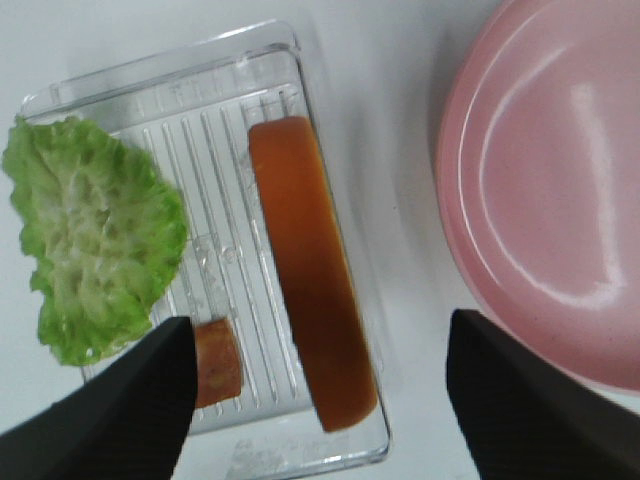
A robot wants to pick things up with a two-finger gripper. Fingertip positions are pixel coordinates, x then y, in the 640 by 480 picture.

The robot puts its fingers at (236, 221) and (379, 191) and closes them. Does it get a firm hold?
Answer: Yes

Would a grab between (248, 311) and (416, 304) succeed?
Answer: Yes

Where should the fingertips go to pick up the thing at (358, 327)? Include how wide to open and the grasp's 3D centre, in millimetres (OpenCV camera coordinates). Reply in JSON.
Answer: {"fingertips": [[260, 280], [385, 251]], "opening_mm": 41, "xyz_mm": [1, 15, 158]}

